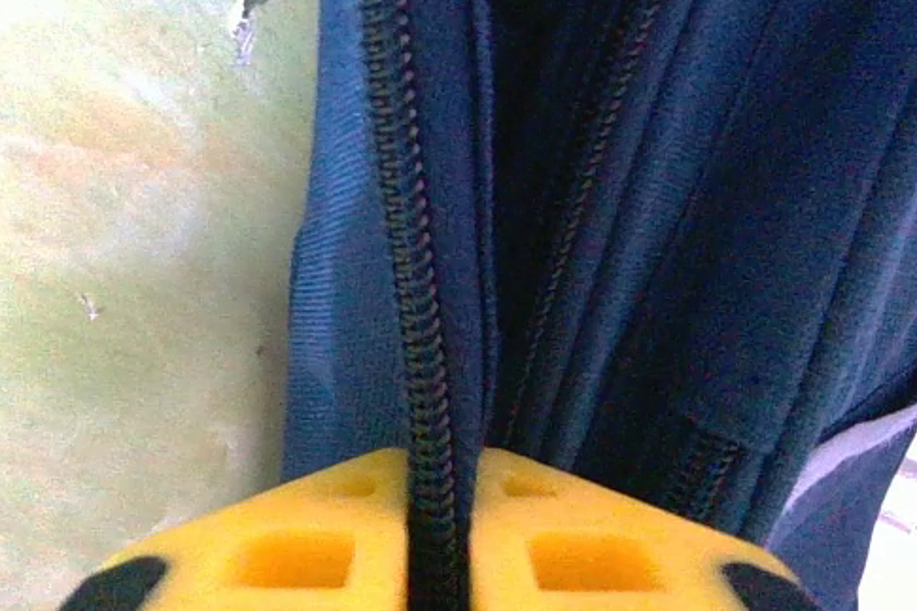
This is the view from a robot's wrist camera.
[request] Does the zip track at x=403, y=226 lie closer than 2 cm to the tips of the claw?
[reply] No
